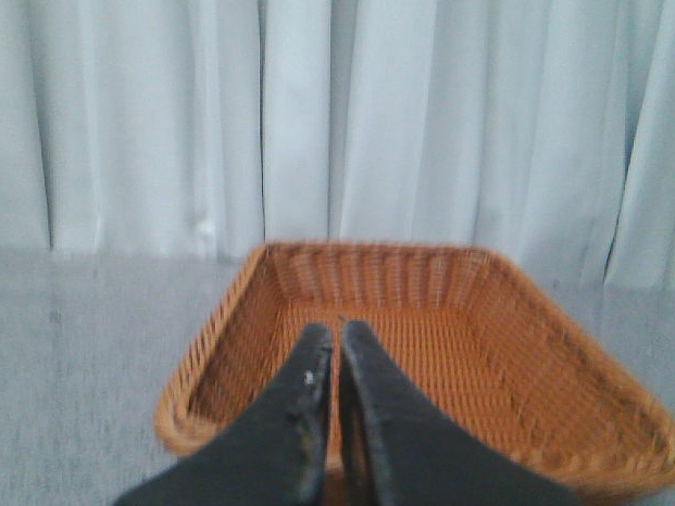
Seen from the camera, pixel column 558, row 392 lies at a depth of 33.4 centimeters.
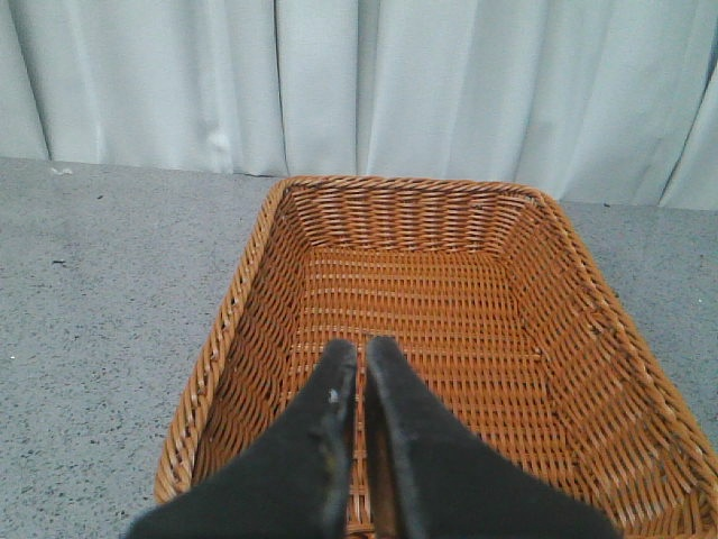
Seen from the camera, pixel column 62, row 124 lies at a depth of 65.2 centimeters.
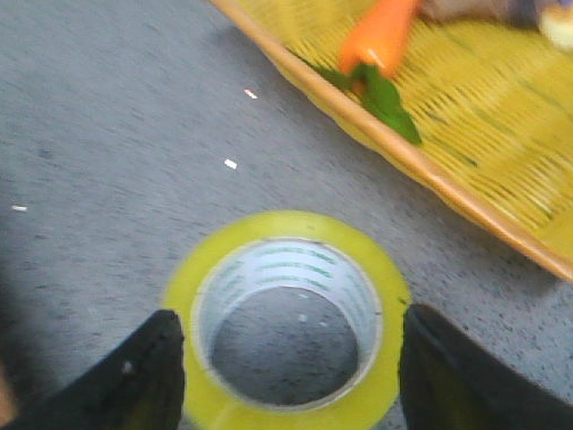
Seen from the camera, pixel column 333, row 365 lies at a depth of 27.9 centimeters.
